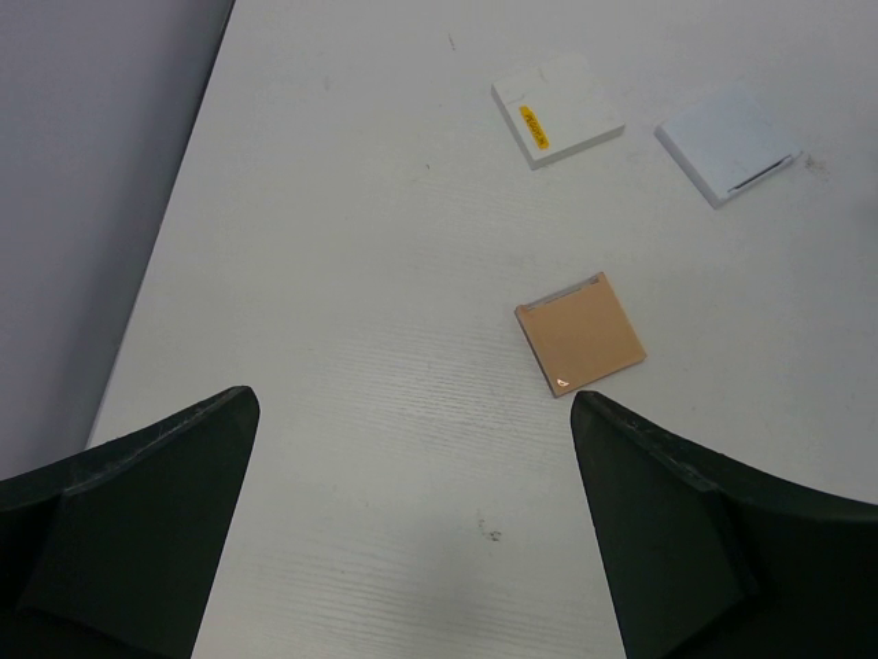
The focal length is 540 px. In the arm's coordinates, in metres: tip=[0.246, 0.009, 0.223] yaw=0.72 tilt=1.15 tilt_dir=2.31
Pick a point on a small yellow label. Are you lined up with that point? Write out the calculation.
Small yellow label: at (528, 116)
Spot straight below the gripper: (438, 450)
Gap right in the image ≈ 0.068 m
Gap up in the image ≈ 0.243 m
Image right, in the arm's axes = (cos(yaw), sin(yaw)) = (cos(0.72), sin(0.72)) = (0.752, 0.659)
Image up, in the arm's axes = (-sin(yaw), cos(yaw)) = (-0.659, 0.752)
Move = gap right × image right + gap up × image up = 0.068 × (0.752, 0.659) + 0.243 × (-0.659, 0.752) = (-0.109, 0.228) m
Goal = tip + move = (0.246, 0.009) + (-0.109, 0.228) = (0.137, 0.237) m
Length of the move = √((-0.109)² + 0.228²) = 0.253 m
Lined up (within 0.02 m)? 0.253 ≥ 0.02, so no
